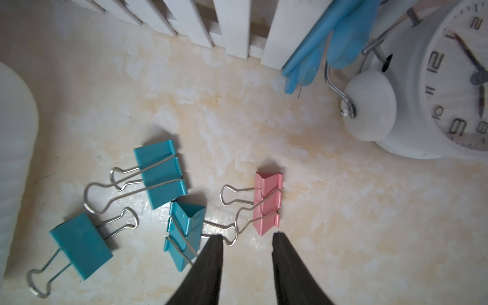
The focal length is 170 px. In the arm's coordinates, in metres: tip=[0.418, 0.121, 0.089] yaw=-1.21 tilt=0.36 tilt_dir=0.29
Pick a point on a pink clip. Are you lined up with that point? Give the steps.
Pink clip: pixel (266, 203)
Where the gripper would land: (244, 196)
Gap right in the picture ≈ 0.021 m
Gap up in the picture ≈ 0.001 m
Picture right, in the arm's axes = (cos(yaw), sin(yaw)) = (cos(-1.21), sin(-1.21)) = (0.353, -0.936)
Picture up, in the arm's axes = (-sin(yaw), cos(yaw)) = (0.936, 0.353)
Move = gap right × picture right + gap up × picture up = 0.021 × (0.353, -0.936) + 0.001 × (0.936, 0.353) = (0.008, -0.019) m
Goal = tip + move = (0.418, 0.121) + (0.008, -0.019) = (0.426, 0.102) m
Length of the move = √(0.008² + (-0.019)²) = 0.021 m
Lined up (within 0.02 m)? 0.021 ≥ 0.02, so no
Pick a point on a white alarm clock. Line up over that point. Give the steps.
White alarm clock: pixel (435, 92)
Where the gripper would land: (244, 196)
Gap right in the picture ≈ 0.126 m
Gap up in the picture ≈ 0.085 m
Picture right, in the arm's axes = (cos(yaw), sin(yaw)) = (cos(-1.21), sin(-1.21)) = (0.353, -0.936)
Picture up, in the arm's axes = (-sin(yaw), cos(yaw)) = (0.936, 0.353)
Move = gap right × picture right + gap up × picture up = 0.126 × (0.353, -0.936) + 0.085 × (0.936, 0.353) = (0.124, -0.088) m
Goal = tip + move = (0.418, 0.121) + (0.124, -0.088) = (0.542, 0.033) m
Length of the move = √(0.124² + (-0.088)²) = 0.152 m
Lined up to begin with (within 0.02 m)? 0.152 ≥ 0.02, so no
